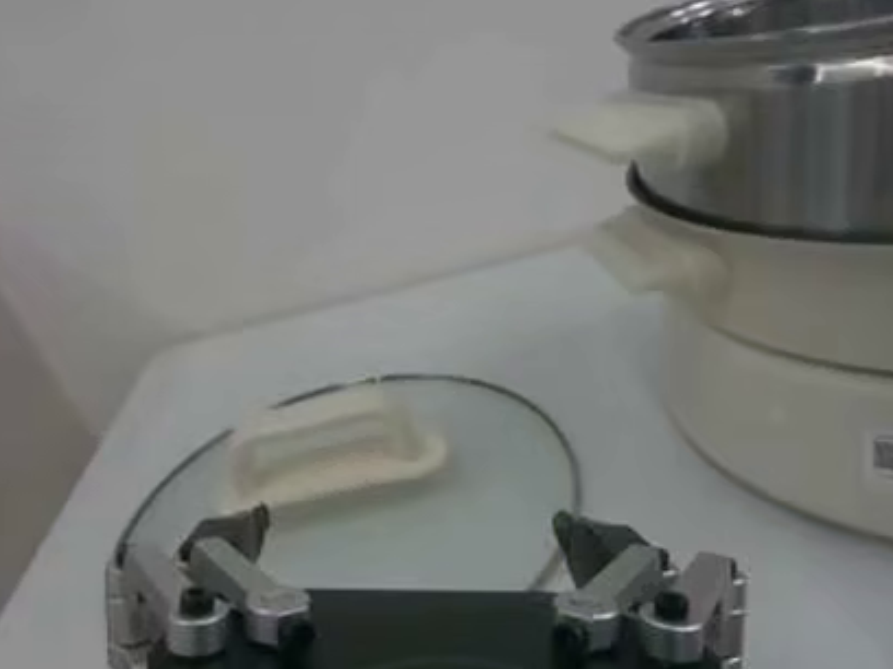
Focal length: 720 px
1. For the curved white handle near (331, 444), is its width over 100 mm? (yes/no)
No.
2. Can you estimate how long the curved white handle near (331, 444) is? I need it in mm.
107
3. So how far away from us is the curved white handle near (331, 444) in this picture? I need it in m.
0.409
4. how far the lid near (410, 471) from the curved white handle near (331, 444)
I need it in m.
0.047
